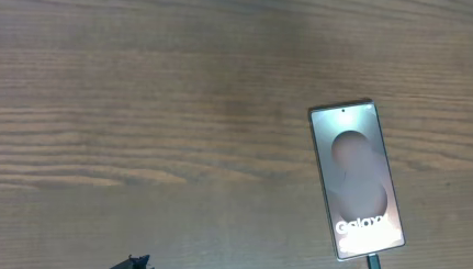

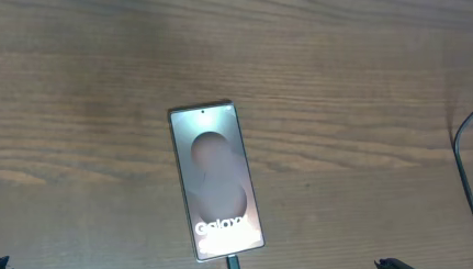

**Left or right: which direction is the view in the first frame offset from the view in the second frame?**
left

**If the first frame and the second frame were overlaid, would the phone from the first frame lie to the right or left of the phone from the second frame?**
right

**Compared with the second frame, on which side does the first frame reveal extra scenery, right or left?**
left

